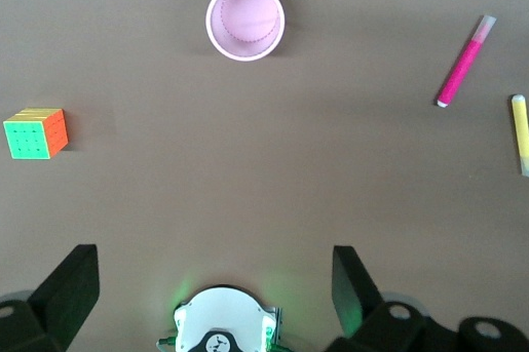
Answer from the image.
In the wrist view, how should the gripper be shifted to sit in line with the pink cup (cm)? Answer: right by 1.6 and up by 16.7
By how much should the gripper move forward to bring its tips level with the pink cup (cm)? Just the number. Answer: 39.7
